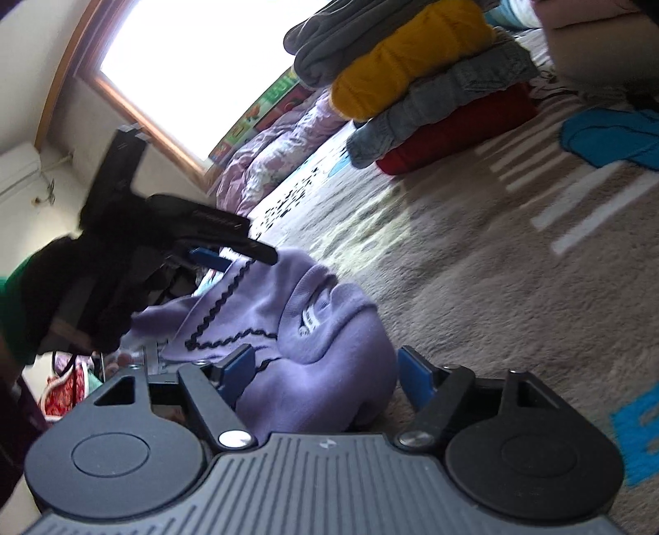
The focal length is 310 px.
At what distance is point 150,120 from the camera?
1.634 metres

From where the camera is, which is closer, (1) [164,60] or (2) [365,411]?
(2) [365,411]

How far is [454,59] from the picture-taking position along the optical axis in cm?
19.8

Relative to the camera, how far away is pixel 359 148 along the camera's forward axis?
0.304m

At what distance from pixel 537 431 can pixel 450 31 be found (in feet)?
0.895

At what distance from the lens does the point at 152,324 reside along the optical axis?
25.4 centimetres

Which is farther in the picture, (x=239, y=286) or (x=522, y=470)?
(x=239, y=286)

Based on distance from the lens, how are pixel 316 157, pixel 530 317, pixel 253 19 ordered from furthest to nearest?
pixel 253 19
pixel 316 157
pixel 530 317

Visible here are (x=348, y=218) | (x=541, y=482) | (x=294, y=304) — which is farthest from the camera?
(x=348, y=218)

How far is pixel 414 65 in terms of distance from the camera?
215mm

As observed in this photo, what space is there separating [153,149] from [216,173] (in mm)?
528

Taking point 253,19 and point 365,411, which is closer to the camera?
point 365,411

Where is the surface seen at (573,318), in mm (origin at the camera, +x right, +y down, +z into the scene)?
(96, 16, 90)

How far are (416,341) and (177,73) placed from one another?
2.094 m

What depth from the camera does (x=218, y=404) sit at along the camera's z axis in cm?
7.0

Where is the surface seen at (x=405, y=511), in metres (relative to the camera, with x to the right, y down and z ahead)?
(0.013, 0.038, 0.038)

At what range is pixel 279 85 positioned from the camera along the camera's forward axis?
4.636 feet

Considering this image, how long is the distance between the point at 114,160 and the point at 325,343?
0.184 meters

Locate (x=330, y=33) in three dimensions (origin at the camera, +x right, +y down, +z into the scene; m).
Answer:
(0.005, -0.244, 0.236)

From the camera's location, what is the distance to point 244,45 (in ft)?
4.437

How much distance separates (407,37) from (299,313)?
0.838 feet

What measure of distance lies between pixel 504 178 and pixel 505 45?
0.418 ft

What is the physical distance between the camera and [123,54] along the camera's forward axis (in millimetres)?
1335
